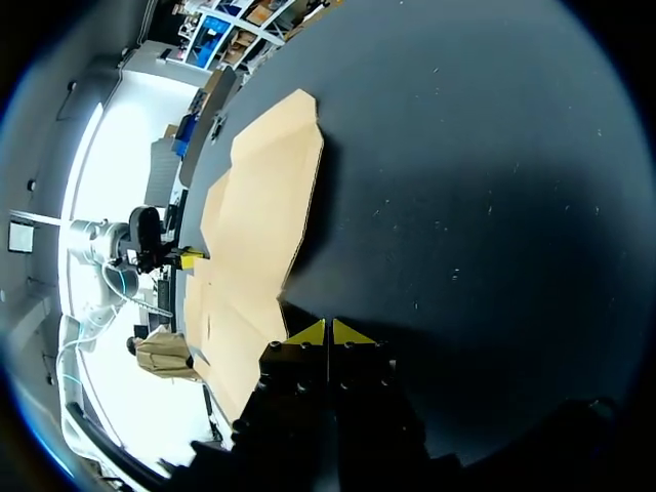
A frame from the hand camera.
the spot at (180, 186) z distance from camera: 1.935 m
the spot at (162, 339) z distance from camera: 1.510 m
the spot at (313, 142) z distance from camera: 0.135 m
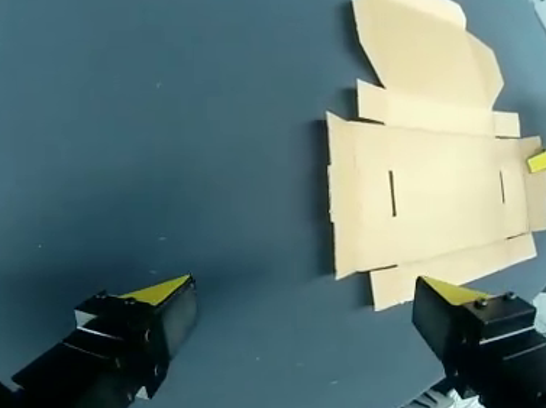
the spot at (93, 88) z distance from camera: 0.215 m
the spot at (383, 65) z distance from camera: 0.286 m
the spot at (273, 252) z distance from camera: 0.245 m
